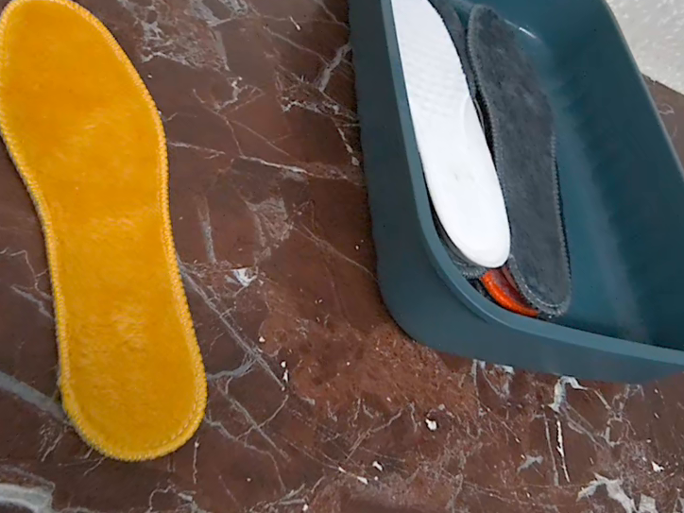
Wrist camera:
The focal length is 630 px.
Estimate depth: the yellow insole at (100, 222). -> about 293 mm
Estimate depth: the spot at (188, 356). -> about 287 mm
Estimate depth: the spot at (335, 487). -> about 300 mm
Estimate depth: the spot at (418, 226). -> about 303 mm
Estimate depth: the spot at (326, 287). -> about 350 mm
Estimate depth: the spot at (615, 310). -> about 461 mm
